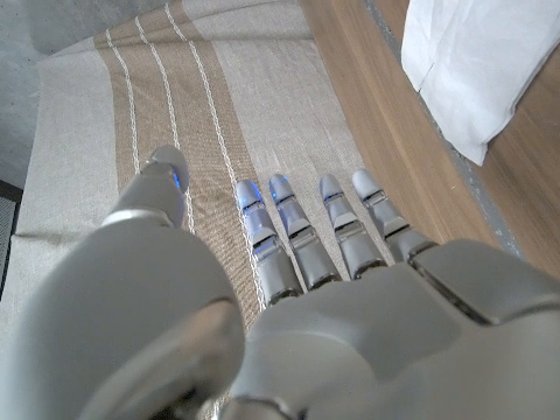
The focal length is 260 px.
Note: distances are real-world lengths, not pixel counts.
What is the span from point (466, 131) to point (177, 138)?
629 millimetres

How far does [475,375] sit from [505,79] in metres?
0.195

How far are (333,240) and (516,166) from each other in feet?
1.113

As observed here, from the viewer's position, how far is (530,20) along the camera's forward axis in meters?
0.141

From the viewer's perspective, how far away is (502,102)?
0.173 metres

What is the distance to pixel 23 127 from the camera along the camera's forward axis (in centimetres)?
116.2

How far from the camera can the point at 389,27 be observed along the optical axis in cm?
31.0

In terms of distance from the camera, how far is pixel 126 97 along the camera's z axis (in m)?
0.768

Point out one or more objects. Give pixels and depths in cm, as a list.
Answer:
- tissue [487,58]: 17.2 cm

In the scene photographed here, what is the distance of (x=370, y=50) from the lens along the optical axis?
378 millimetres

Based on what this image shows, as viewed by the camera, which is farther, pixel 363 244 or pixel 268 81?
pixel 268 81

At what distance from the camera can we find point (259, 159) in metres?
0.609

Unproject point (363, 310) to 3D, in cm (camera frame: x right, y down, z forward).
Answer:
(2.1, 2.3, 6.4)

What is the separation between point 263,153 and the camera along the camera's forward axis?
0.614m

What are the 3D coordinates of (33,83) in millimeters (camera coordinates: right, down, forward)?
(-904, -427, 1020)

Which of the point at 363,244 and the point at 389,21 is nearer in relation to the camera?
the point at 363,244

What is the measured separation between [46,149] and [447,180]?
37.42 inches

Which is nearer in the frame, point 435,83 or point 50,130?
point 435,83
